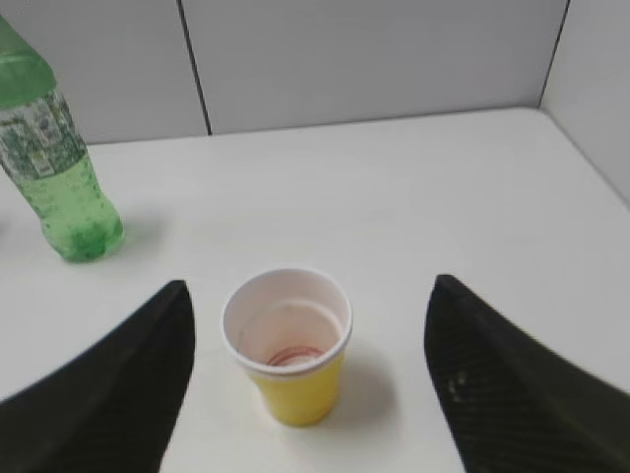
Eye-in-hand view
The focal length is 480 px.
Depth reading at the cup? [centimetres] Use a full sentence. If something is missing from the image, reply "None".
As far as I can tell, the cup is 31.0 cm from the camera.
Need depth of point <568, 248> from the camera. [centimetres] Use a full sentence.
The estimated depth of point <568, 248> from the camera is 38.7 cm.
